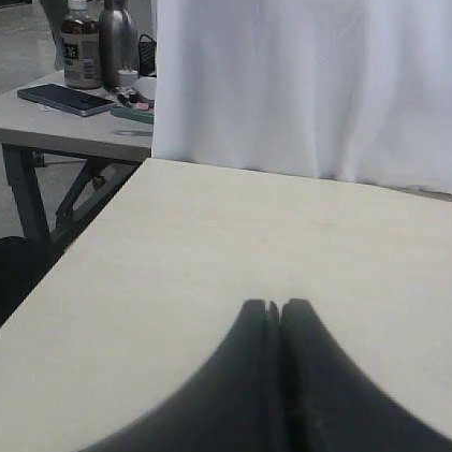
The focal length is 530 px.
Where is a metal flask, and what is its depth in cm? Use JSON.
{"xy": [117, 30], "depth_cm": 92.9}
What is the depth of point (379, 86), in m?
0.62
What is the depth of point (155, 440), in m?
0.06
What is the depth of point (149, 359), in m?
0.39
